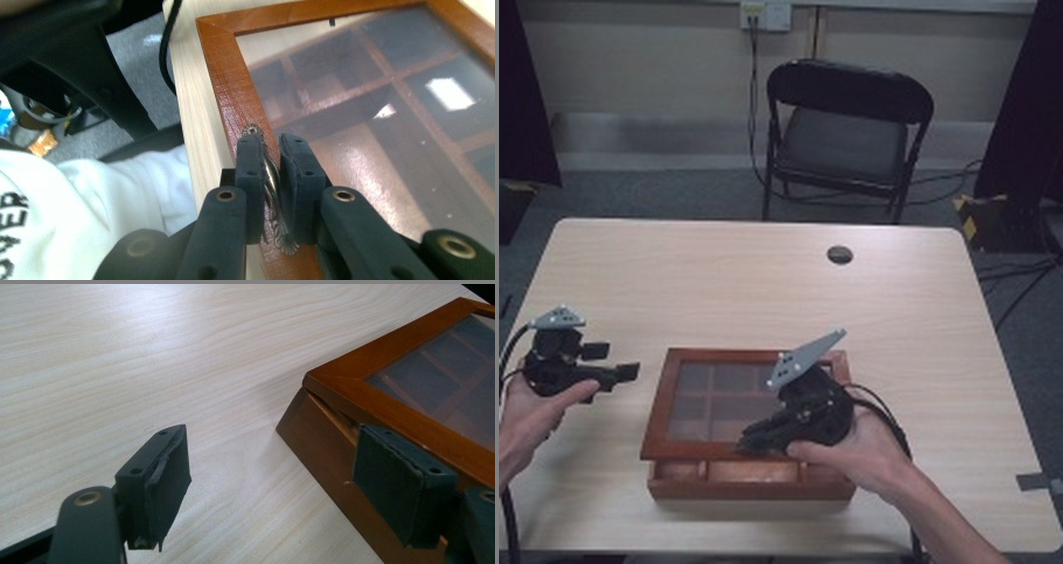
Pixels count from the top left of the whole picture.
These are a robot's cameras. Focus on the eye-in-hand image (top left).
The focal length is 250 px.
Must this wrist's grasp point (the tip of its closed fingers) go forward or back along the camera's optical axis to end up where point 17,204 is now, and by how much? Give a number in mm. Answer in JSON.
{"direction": "forward", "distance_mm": 159}

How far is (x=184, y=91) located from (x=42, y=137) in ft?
5.974

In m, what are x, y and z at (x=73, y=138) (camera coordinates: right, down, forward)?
(-1.081, -0.015, 1.568)

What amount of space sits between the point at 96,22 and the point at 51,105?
143.6 centimetres

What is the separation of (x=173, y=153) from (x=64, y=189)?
142 mm

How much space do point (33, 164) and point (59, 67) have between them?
140mm

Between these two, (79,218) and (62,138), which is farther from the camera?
(62,138)

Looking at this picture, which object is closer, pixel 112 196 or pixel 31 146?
pixel 112 196

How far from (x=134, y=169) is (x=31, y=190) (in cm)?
11.8

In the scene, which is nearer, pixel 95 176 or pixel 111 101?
pixel 95 176

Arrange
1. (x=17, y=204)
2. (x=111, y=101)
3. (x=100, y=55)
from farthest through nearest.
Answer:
(x=111, y=101)
(x=100, y=55)
(x=17, y=204)

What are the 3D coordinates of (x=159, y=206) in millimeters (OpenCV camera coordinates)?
(-120, 92, 349)

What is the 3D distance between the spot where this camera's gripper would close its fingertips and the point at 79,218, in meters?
0.280

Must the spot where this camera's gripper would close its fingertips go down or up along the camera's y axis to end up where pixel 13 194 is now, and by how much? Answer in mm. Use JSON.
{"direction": "down", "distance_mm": 51}

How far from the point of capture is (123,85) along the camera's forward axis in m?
0.437

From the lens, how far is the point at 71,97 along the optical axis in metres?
1.512

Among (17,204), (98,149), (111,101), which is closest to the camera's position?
(17,204)

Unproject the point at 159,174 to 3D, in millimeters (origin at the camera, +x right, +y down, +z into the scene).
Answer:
(-126, 49, 367)

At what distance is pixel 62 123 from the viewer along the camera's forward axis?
5.432 ft

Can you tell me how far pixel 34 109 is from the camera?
1.503 m

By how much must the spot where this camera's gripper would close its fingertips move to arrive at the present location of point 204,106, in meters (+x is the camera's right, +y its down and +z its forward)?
(-0.059, -0.049, 0.192)

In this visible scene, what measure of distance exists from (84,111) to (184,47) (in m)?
1.573

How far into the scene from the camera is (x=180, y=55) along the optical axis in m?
0.358

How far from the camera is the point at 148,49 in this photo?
1648 millimetres

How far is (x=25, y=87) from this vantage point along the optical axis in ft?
4.077

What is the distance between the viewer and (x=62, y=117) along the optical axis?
154.9 centimetres

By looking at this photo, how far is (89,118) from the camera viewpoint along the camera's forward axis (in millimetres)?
1587
